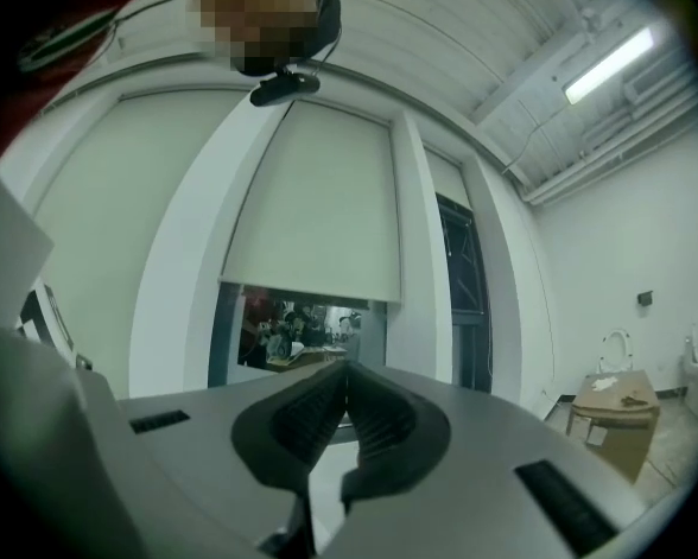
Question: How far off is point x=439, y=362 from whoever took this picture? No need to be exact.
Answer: It's about 60 cm away.

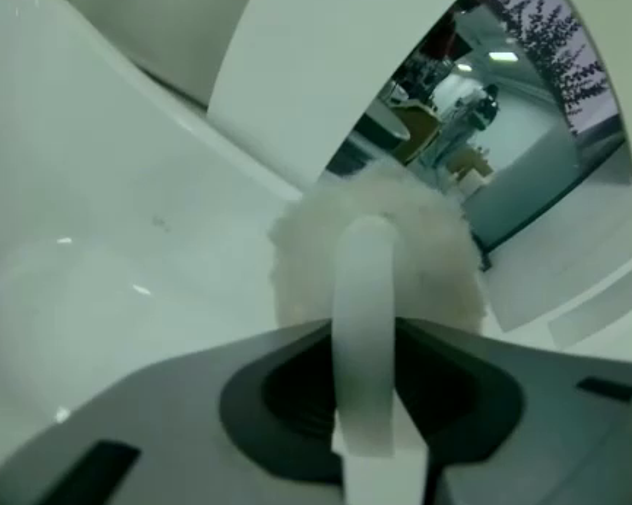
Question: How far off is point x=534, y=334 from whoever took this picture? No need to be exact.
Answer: It's about 78 cm away.

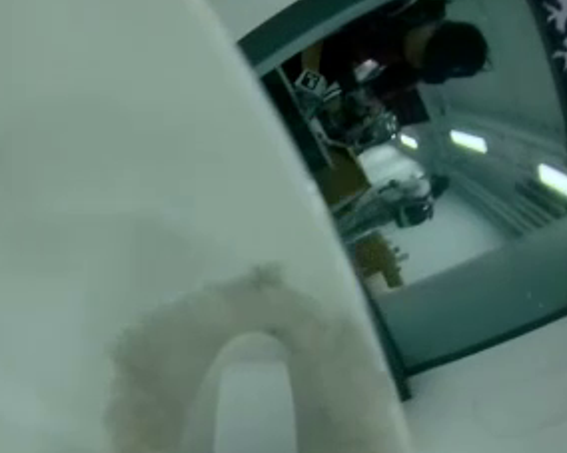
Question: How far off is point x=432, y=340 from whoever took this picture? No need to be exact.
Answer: It's about 77 cm away.

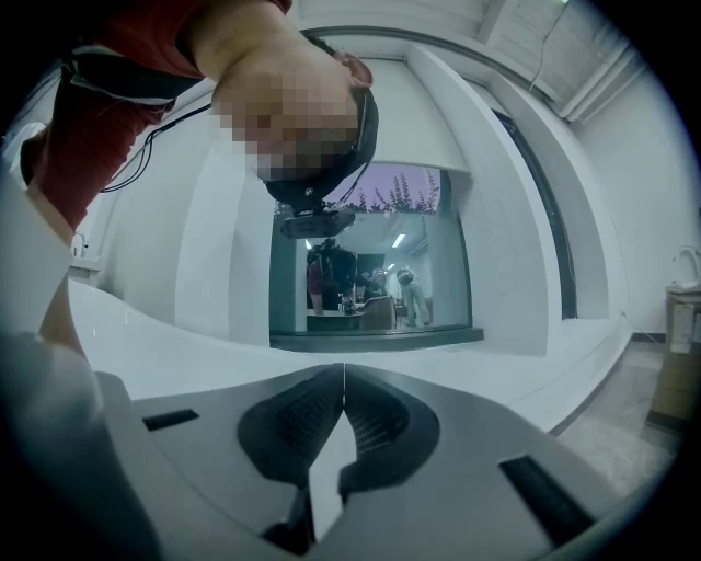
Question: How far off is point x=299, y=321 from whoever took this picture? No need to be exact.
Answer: It's about 83 cm away.

